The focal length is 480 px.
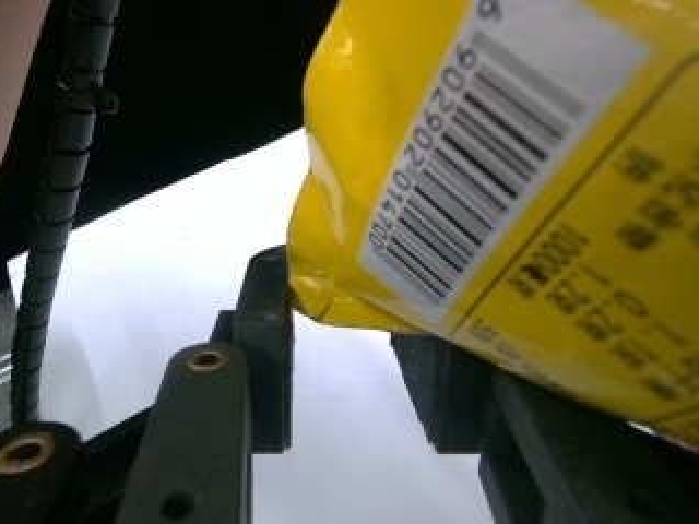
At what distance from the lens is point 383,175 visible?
63 millimetres

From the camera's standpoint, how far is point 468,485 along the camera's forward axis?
0.202 meters

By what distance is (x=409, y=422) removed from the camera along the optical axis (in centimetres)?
22.2

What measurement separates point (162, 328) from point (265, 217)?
4.12 inches

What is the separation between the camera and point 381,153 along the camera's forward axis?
2.45 inches

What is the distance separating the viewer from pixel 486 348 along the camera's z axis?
0.219 feet

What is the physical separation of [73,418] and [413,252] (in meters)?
0.243

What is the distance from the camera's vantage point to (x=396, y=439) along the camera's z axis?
0.218 m

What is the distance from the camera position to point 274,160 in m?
0.373

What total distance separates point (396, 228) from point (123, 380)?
0.234 meters

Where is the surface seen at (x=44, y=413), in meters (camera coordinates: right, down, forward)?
(-0.162, 0.081, 0.237)

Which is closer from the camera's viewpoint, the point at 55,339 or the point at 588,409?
the point at 588,409

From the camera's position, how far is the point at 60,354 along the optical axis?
0.262 metres

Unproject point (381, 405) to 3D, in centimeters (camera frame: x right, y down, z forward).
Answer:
(1.5, 6.8, 22.9)

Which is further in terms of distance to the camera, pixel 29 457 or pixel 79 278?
pixel 79 278

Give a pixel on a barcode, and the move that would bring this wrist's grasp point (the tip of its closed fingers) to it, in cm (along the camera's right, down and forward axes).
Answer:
(468, 164), offset (1.4, -1.7, -5.9)

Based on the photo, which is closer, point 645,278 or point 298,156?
point 645,278
